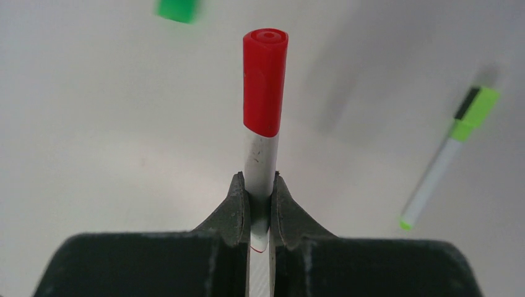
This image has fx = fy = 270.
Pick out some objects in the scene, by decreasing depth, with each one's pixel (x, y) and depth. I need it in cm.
1. green and white marker: [478, 102], 16.5 cm
2. green plastic object: [480, 100], 16.5 cm

